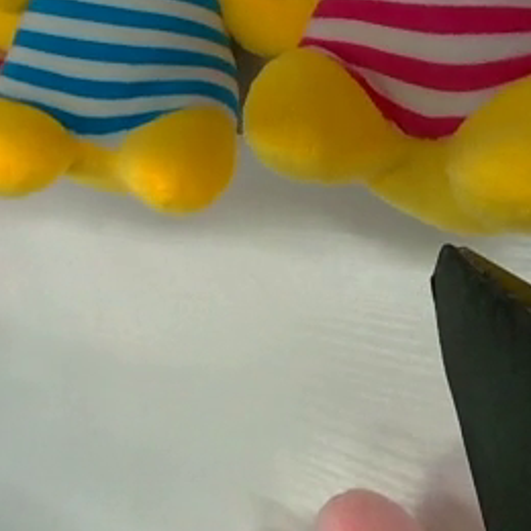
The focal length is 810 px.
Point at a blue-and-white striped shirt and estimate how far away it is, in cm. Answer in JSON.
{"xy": [123, 41], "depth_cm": 25.7}
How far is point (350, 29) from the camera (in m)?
0.192
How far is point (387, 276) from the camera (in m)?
0.329
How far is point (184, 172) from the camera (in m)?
0.243
